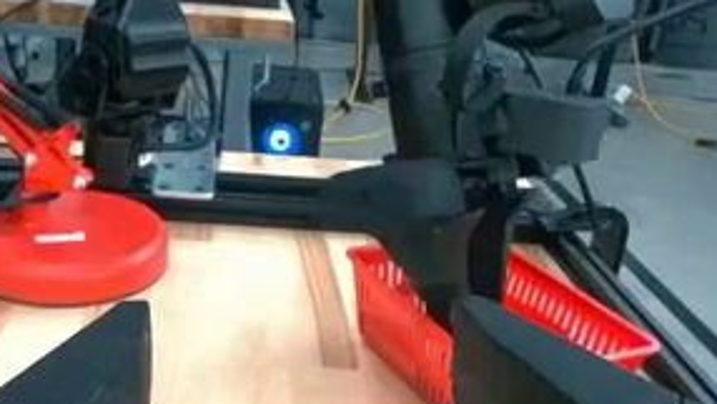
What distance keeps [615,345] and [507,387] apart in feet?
1.367

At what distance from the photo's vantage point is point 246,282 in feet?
1.917

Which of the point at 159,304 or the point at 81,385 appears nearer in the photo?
the point at 81,385

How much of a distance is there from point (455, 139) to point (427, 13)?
6.7cm

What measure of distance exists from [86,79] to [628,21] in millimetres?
377

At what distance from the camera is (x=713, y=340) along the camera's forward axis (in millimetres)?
2462

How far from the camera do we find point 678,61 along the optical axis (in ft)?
16.929

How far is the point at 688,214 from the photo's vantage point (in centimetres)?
339.8

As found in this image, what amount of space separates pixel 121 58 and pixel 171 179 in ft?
0.439

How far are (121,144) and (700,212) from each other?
10.523 ft

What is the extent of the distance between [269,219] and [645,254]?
99.00 inches

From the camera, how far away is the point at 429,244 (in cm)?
43.3

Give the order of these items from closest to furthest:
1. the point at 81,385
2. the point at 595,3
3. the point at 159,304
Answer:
the point at 81,385
the point at 595,3
the point at 159,304

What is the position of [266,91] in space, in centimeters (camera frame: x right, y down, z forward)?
(-26.4, -31.1, 230.7)

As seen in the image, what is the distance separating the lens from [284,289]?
58.0 cm

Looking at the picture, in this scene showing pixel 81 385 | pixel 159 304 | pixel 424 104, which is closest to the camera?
pixel 81 385

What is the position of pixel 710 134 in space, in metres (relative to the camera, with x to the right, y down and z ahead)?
(1.752, -0.342, 4.419)

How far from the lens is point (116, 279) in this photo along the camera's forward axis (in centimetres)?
52.7

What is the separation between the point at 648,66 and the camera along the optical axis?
518.3cm

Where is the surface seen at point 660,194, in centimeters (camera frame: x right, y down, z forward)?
(122.7, -3.1, 358.7)

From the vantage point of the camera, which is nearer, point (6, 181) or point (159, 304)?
point (159, 304)

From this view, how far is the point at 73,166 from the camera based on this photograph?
55.8cm
